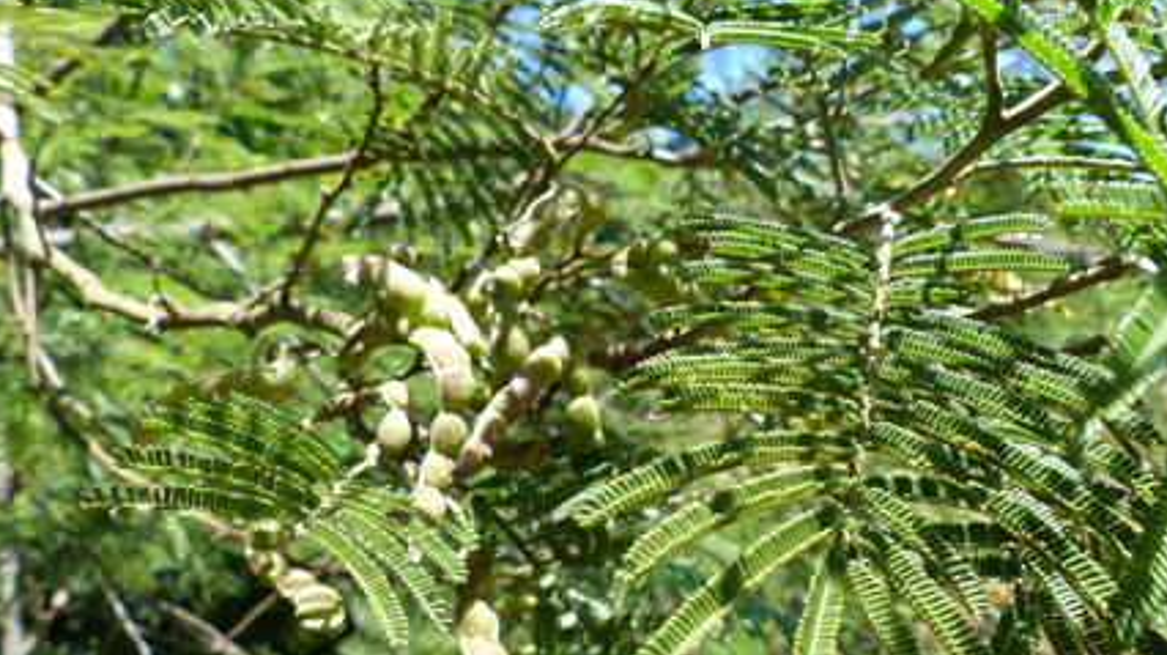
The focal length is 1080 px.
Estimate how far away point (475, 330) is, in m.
0.216
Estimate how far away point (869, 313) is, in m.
0.210
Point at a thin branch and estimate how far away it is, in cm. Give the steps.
Location: (338, 187)
Opposite edges: (283, 302), (376, 67)
Apparent span = √((376 − 283)² + (302 − 67)²) = 253 px
True span ≈ 5.9 cm
Distance from the camera = focal length × true span / apparent span = 1080 × 5.9 / 253 = 25.2 cm
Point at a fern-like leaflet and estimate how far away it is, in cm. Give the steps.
Location: (291, 500)
Opposite edges: (135, 426), (464, 579)
Apparent span = √((464 − 135)² + (579 − 426)²) = 363 px
True span ≈ 6.4 cm
Distance from the camera = focal length × true span / apparent span = 1080 × 6.4 / 363 = 19.0 cm
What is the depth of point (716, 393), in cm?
18.9
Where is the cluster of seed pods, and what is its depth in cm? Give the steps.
Location: (294, 585)
Opposite edges: (250, 535), (338, 628)
Apparent span = √((338 − 250)² + (628 − 535)²) = 128 px
True span ≈ 2.4 cm
Distance from the camera = focal length × true span / apparent span = 1080 × 2.4 / 128 = 20.2 cm
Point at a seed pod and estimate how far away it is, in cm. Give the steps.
Location: (387, 283)
Opposite edges: (343, 258), (425, 302)
Apparent span = √((425 − 343)² + (302 − 258)²) = 93 px
True span ≈ 1.8 cm
Distance from the camera = focal length × true span / apparent span = 1080 × 1.8 / 93 = 20.9 cm
